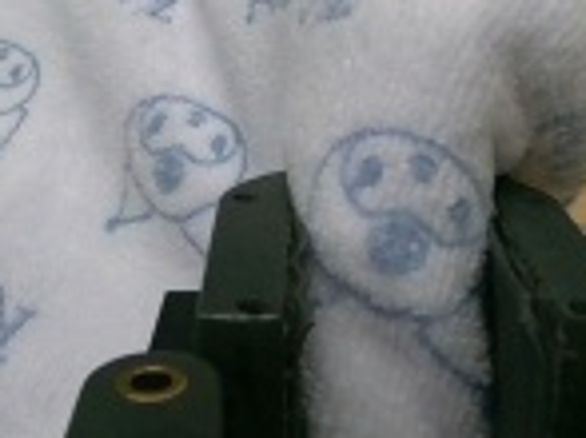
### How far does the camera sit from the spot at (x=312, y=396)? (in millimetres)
89 mm.

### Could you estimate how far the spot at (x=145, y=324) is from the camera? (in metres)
0.104 m.

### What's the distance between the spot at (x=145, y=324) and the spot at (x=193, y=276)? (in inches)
0.3 in.

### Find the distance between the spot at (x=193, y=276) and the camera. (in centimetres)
10.8 cm.

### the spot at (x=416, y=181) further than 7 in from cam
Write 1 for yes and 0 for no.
0

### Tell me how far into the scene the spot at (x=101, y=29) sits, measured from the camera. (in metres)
0.136 m.

